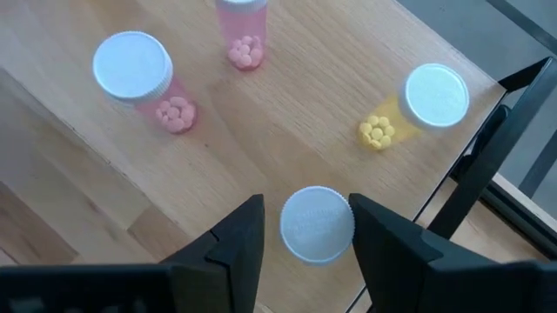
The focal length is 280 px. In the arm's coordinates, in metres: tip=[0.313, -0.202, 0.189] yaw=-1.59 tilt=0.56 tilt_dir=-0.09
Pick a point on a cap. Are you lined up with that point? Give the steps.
Cap: pixel (316, 216)
Spot straight below the gripper: (311, 204)
Error right in the picture ≈ 0.000 m
Error up in the picture ≈ -0.004 m
Picture right, in the arm's axes = (cos(yaw), sin(yaw)) = (cos(-1.59), sin(-1.59)) = (-0.019, -1.000)
Picture up, in the arm's axes = (-sin(yaw), cos(yaw)) = (1.000, -0.019)
Move = error right × picture right + error up × picture up = 0.000 × (-0.019, -1.000) + (-0.004) × (1.000, -0.019) = (-0.004, 0.000) m
Goal = tip + move = (0.313, -0.202) + (-0.004, 0.000) = (0.309, -0.202) m
Distance to move = √((-0.004)² + 0.000²) = 0.004 m
Lined up (within 0.02 m)? 0.004 < 0.02, so yes
